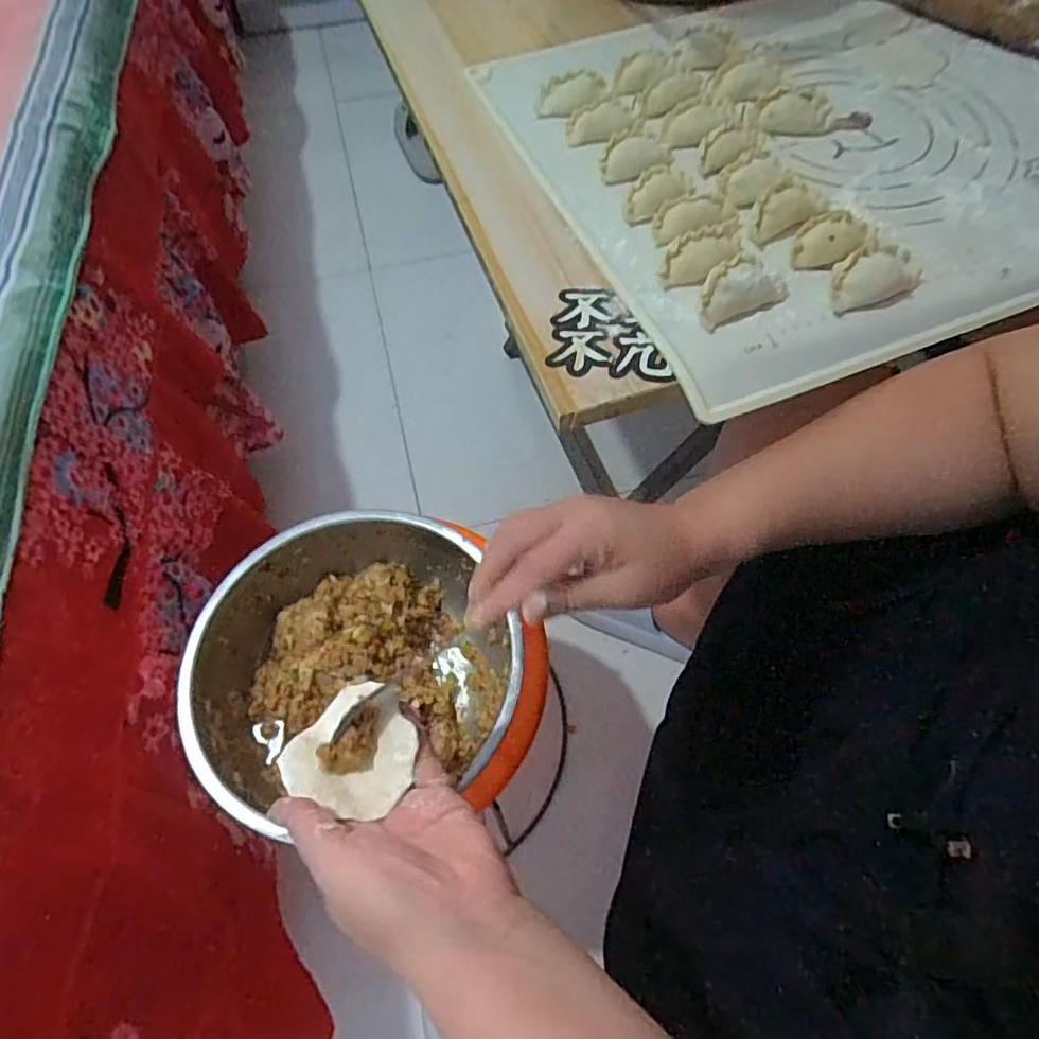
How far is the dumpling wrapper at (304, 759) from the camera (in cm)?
33.7
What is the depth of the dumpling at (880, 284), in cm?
37.7
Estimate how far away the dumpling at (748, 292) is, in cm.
37.3
